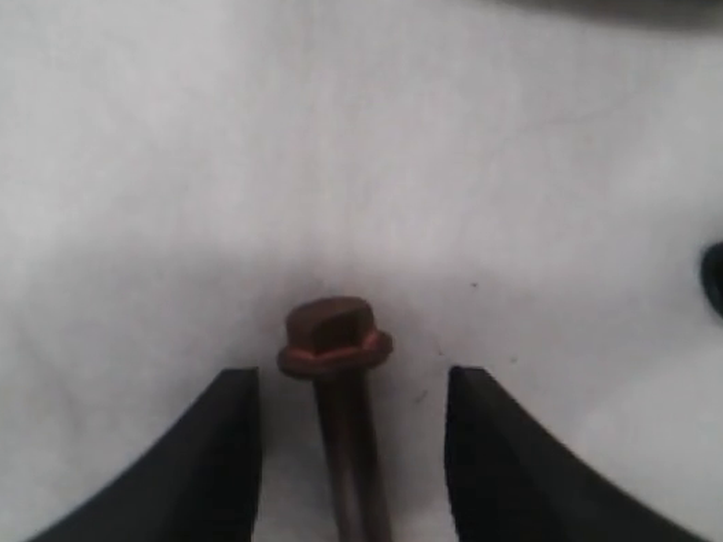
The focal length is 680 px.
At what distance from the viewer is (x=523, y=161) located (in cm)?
13.9

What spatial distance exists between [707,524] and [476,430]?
3.41 inches

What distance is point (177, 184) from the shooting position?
0.12 m

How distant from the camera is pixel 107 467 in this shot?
12.5 centimetres

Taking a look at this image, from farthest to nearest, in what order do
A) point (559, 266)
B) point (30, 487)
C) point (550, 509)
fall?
point (559, 266)
point (30, 487)
point (550, 509)

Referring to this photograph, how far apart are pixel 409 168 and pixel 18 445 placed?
8.8 cm

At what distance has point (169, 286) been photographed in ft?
0.41

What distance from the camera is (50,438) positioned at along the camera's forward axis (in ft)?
0.40

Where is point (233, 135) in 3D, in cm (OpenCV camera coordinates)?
(-2.4, -2.6, 12.6)

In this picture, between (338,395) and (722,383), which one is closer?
(338,395)

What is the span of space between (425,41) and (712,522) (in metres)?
0.12

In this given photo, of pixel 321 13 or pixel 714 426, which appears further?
pixel 714 426

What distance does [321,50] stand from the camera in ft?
0.42

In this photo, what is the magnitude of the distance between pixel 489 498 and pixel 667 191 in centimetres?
8.6

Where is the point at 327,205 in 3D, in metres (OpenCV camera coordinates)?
(-0.007, -0.013, 0.131)

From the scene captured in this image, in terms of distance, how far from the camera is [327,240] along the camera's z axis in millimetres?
131

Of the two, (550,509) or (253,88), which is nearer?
(550,509)

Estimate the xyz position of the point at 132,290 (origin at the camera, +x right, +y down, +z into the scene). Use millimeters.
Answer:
(-42, 3, 123)

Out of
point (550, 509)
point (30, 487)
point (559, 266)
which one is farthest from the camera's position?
point (559, 266)

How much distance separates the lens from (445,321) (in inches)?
5.41

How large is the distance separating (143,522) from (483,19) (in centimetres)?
11.0

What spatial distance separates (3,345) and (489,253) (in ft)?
0.30

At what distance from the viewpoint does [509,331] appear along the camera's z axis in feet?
0.46
